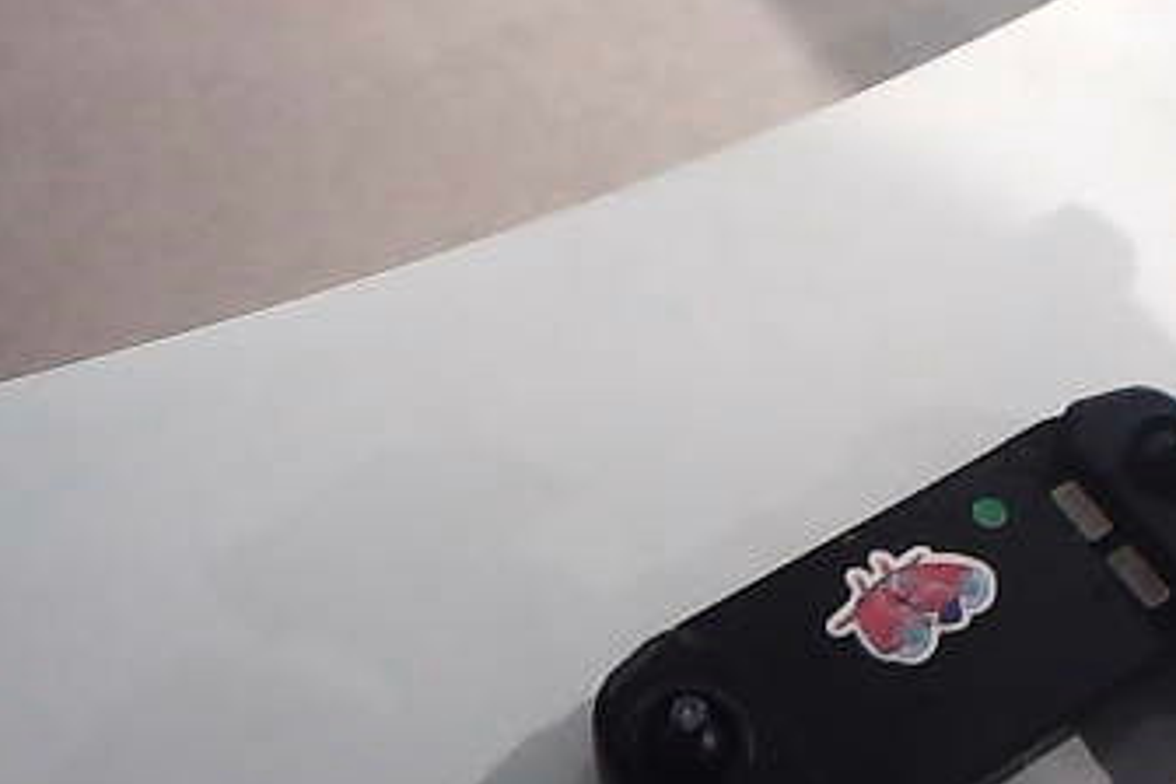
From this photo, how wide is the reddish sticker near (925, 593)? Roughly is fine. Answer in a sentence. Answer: The width of the reddish sticker near (925, 593) is 4 cm.
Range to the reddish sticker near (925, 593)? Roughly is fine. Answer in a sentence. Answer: The depth of the reddish sticker near (925, 593) is 46 cm.
